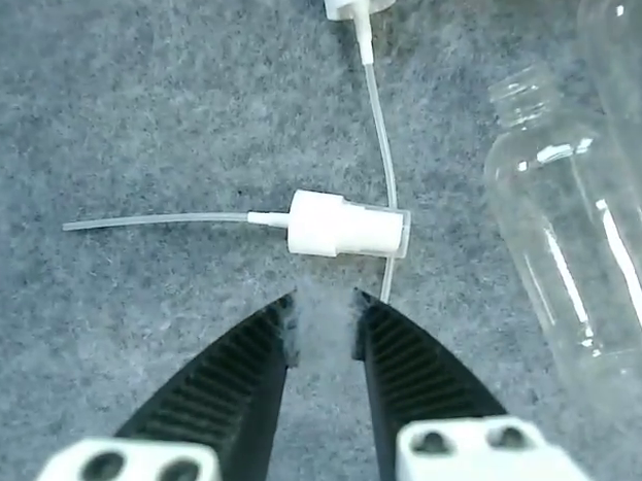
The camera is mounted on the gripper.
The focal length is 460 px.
depth reading for the surface at [226, 243] - 184 mm.
depth reading for the surface at [48, 235] - 192 mm.
depth reading for the surface at [472, 141] - 167 mm.
depth reading for the surface at [147, 137] - 180 mm.
depth reading for the surface at [511, 19] - 158 mm.
depth reading for the surface at [418, 14] - 161 mm.
